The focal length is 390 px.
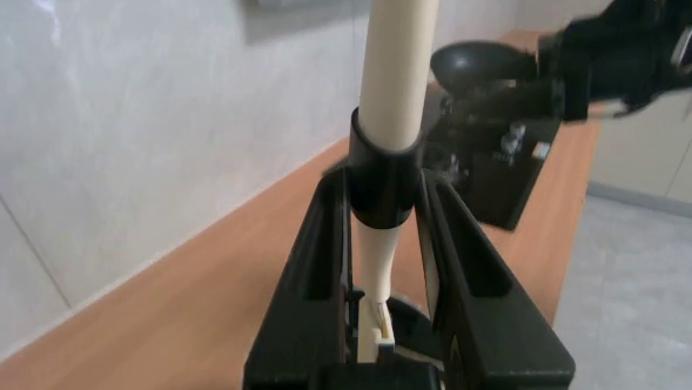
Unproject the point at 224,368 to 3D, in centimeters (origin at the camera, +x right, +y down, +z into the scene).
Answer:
(-14.4, 20.7, 45.0)

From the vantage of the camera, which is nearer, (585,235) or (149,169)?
(149,169)

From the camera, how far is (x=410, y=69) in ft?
0.288

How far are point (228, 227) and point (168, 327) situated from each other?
9.42 inches

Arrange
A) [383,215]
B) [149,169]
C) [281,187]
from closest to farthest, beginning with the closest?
[383,215] < [149,169] < [281,187]

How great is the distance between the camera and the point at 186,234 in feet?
2.397

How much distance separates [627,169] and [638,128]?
0.769ft

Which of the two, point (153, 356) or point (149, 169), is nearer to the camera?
point (153, 356)

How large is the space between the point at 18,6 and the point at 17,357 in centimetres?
42.6

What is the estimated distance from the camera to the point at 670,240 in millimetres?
1838

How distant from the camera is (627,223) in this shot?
194.5 centimetres

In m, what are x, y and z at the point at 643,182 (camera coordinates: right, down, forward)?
(1.593, -0.066, 1.957)

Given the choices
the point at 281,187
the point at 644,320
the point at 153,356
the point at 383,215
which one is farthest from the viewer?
the point at 644,320

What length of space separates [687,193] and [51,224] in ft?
8.382

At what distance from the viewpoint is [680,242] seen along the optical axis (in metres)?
1.830

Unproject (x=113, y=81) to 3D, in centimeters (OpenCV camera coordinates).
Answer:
(-33.6, -16.4, 55.2)

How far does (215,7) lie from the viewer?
0.638 meters

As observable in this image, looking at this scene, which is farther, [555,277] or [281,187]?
[281,187]

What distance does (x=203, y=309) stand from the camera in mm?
531

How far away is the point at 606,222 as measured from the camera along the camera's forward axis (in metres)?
1.954

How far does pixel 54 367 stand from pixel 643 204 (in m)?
2.517

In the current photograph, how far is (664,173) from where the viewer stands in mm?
1886

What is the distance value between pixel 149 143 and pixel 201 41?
0.191 m
